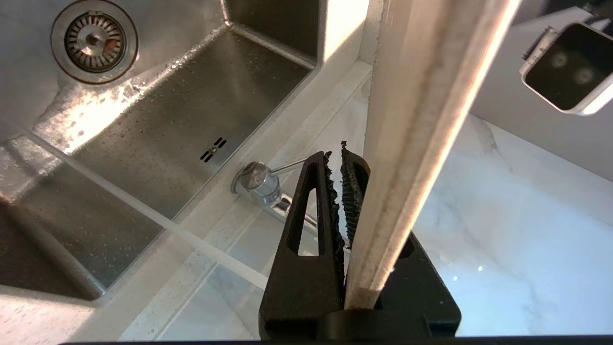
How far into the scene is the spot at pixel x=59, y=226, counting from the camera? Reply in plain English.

The spot at pixel x=59, y=226 has a depth from the camera of 42.1 cm.

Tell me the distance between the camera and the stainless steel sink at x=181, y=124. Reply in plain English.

In this image, the depth of the stainless steel sink at x=181, y=124 is roughly 50.7 cm.

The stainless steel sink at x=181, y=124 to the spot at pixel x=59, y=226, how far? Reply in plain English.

Taking depth into account, the stainless steel sink at x=181, y=124 and the spot at pixel x=59, y=226 are 22.3 cm apart.

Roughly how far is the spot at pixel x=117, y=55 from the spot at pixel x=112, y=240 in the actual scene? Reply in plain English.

A straight line from the spot at pixel x=117, y=55 to the spot at pixel x=112, y=240 would be 27.2 cm long.

